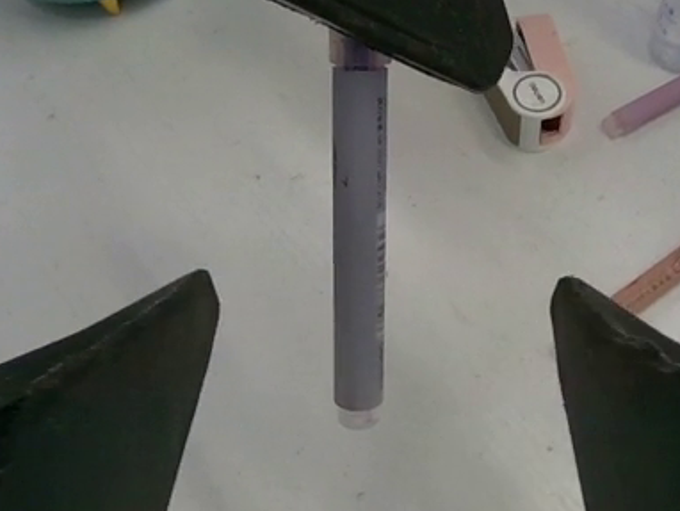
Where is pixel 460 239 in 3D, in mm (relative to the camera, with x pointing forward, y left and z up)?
(299, -52, 7)

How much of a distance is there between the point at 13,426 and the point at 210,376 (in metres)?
0.219

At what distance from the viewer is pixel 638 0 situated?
0.335 meters

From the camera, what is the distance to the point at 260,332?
0.983ft

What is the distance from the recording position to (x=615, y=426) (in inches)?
4.08

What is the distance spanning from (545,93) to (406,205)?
7.8 cm

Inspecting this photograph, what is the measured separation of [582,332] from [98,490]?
3.21 inches

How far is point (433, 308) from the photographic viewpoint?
28.8 cm

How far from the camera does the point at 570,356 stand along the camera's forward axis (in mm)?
132

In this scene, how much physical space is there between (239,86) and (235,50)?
2.5 centimetres

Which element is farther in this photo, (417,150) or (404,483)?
(417,150)

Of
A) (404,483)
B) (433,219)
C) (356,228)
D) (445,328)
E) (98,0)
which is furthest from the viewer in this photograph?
(98,0)

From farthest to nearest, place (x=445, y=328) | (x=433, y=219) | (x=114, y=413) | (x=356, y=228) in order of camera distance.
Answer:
1. (x=433, y=219)
2. (x=445, y=328)
3. (x=356, y=228)
4. (x=114, y=413)

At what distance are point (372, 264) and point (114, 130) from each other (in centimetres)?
26.1

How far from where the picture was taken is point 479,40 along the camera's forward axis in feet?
0.414

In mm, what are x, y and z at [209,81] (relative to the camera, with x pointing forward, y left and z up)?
(367, 68, 91)

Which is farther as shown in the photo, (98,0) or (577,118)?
(98,0)

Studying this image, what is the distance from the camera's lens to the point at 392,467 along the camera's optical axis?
0.264 meters

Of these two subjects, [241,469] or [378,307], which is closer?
[378,307]

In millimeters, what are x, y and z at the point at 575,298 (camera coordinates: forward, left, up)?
(130, -45, -8)

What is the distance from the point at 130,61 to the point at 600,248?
0.869 ft

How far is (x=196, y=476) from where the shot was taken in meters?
0.279

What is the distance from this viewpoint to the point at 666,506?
84 millimetres
